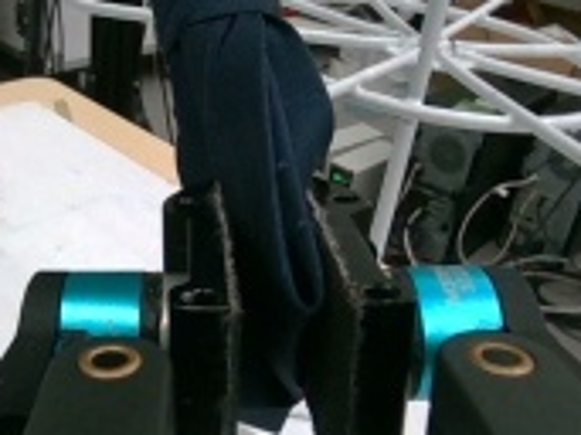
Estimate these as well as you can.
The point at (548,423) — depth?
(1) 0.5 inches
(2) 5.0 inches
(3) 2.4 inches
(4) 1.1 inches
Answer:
3
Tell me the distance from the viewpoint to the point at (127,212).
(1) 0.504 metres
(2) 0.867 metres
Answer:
1
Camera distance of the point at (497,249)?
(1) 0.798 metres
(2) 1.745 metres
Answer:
2
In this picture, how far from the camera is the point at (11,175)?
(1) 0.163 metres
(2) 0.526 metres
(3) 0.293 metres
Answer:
2
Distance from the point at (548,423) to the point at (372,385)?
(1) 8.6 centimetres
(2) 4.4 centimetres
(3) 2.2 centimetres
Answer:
3
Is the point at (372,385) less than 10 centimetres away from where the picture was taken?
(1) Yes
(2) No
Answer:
1
